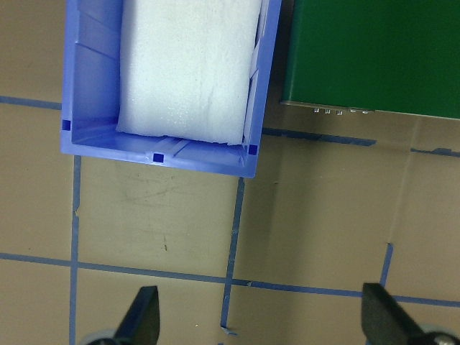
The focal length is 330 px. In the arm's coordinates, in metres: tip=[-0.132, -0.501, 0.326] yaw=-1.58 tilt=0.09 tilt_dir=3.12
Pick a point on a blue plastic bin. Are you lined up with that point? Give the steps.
Blue plastic bin: at (93, 24)
Spot straight below the gripper: (240, 169)
Error right in the picture ≈ -0.155 m
Error up in the picture ≈ 0.175 m
Picture right, in the arm's axes = (cos(yaw), sin(yaw)) = (cos(-1.58), sin(-1.58)) = (-0.009, -1.000)
Picture up, in the arm's axes = (-sin(yaw), cos(yaw)) = (1.000, -0.009)
Move = error right × picture right + error up × picture up = -0.155 × (-0.009, -1.000) + 0.175 × (1.000, -0.009) = (0.176, 0.153) m
Target = tip + move = (-0.132, -0.501) + (0.176, 0.153) = (0.044, -0.348) m
Length of the move = √(0.176² + 0.153²) = 0.233 m
Lined up (within 0.02 m)? 0.233 ≥ 0.02, so no
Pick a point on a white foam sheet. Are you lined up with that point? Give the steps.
White foam sheet: at (185, 54)
Spot straight below the gripper: (240, 169)
Error right in the picture ≈ -0.068 m
Error up in the picture ≈ 0.155 m
Picture right, in the arm's axes = (cos(yaw), sin(yaw)) = (cos(-1.58), sin(-1.58)) = (-0.009, -1.000)
Picture up, in the arm's axes = (-sin(yaw), cos(yaw)) = (1.000, -0.009)
Move = error right × picture right + error up × picture up = -0.068 × (-0.009, -1.000) + 0.155 × (1.000, -0.009) = (0.156, 0.067) m
Target = tip + move = (-0.132, -0.501) + (0.156, 0.067) = (0.024, -0.434) m
Length of the move = √(0.156² + 0.067²) = 0.170 m
Lined up (within 0.02 m)? 0.170 ≥ 0.02, so no
